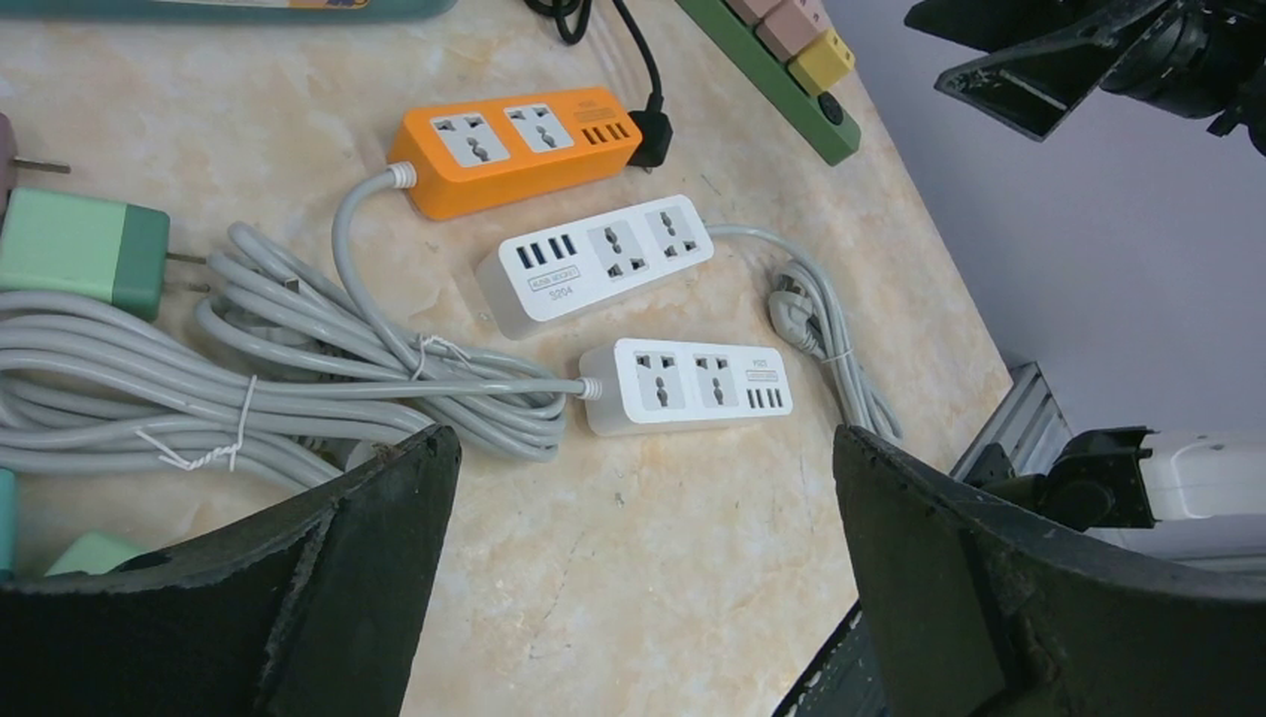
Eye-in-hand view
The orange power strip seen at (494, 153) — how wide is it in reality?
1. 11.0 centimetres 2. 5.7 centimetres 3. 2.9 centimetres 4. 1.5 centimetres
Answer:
2. 5.7 centimetres
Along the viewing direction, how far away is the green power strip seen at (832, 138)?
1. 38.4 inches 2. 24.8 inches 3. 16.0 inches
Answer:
2. 24.8 inches
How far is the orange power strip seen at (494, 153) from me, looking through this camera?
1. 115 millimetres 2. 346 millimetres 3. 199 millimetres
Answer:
2. 346 millimetres
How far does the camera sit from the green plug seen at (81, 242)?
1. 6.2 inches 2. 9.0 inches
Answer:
2. 9.0 inches
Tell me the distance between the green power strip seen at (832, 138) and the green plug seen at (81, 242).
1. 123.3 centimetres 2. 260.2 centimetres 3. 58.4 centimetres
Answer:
3. 58.4 centimetres
